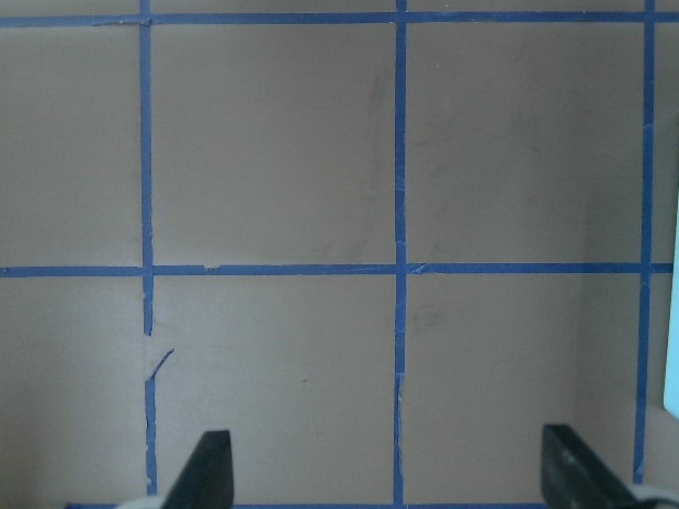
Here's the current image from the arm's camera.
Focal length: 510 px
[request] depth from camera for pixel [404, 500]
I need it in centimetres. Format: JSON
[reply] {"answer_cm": 51.0}
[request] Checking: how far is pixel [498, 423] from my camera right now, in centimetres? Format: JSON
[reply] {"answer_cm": 50.3}
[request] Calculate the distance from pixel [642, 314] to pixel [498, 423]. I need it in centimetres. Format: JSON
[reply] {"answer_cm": 17.8}
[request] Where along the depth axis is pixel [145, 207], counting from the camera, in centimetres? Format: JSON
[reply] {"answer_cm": 49.6}
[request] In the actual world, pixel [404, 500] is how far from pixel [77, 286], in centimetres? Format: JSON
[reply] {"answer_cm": 38.8}
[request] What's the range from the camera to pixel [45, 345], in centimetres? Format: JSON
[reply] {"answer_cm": 50.7}
